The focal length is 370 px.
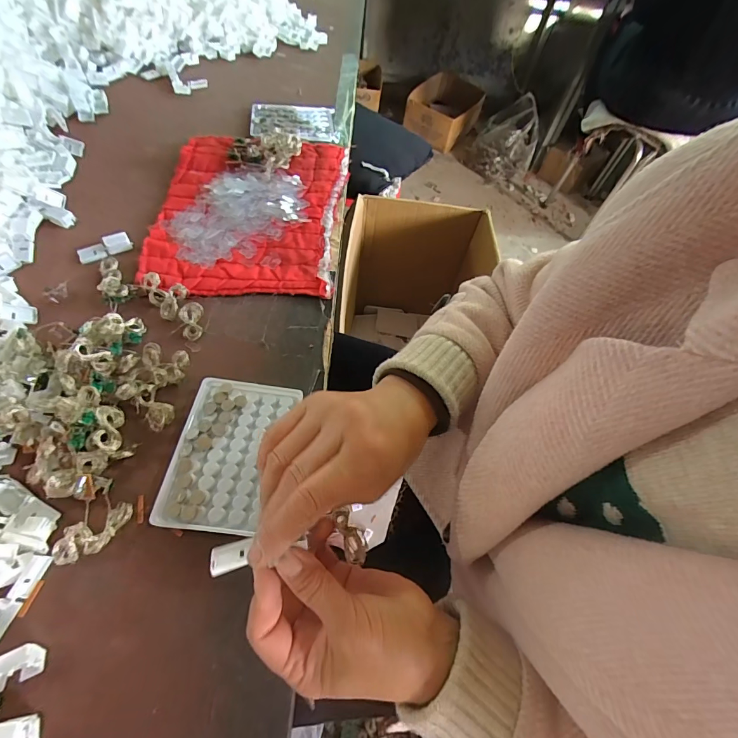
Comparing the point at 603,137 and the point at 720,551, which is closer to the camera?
the point at 720,551

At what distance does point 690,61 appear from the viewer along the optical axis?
1063mm

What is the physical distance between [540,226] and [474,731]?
186.4 cm

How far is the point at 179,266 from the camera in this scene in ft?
1.411

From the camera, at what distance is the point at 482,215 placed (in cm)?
90.4

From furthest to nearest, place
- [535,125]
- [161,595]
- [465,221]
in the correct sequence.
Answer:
[535,125] > [465,221] > [161,595]

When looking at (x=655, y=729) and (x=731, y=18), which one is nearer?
(x=655, y=729)

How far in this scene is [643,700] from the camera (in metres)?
0.169

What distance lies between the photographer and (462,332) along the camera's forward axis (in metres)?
0.323

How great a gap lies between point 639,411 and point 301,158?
56.4cm

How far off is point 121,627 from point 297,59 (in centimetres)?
95.4

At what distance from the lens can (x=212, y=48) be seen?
2.334 feet

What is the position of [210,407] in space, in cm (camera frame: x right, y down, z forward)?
(-14.2, 3.4, 33.9)

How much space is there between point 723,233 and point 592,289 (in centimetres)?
5.9

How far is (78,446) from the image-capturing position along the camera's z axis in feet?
1.027

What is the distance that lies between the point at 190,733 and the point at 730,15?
1.768 metres

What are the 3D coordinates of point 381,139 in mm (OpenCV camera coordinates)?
(37, -644, 1035)

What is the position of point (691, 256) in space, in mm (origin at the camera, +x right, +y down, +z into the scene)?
(163, -57, 184)

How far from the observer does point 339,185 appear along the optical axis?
21.17 inches

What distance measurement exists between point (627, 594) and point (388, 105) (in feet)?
8.784

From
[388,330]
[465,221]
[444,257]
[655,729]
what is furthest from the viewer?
[388,330]

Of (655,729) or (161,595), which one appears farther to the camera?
(161,595)

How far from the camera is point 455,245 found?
3.315ft
